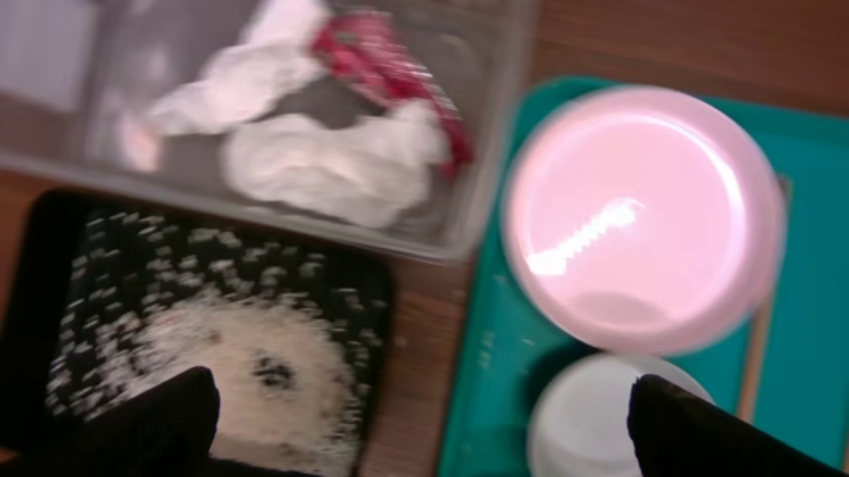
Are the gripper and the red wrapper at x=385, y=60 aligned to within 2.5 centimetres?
nope

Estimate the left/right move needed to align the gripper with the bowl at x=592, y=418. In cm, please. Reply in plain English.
Roughly 12.1 centimetres to the right for the bowl at x=592, y=418.

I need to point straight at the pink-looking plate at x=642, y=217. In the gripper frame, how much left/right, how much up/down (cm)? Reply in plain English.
The sideways and vertical offset from the gripper's axis to the pink-looking plate at x=642, y=217 is 15.8 centimetres to the right and 5.2 centimetres down.

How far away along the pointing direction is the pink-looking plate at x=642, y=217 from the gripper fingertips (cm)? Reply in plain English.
21.9 centimetres or so.

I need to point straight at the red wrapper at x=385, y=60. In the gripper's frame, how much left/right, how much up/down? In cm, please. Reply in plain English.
To line the gripper up with the red wrapper at x=385, y=60 in its own frame, it should move 2.8 centimetres to the left and 5.2 centimetres up.

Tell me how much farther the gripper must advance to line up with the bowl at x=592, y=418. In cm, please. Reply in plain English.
15.3 centimetres more.

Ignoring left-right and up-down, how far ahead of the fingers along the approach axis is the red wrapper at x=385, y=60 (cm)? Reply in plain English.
24.8 centimetres forward.

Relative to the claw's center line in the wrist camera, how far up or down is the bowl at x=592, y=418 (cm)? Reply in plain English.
18.3 centimetres down in the tool frame.

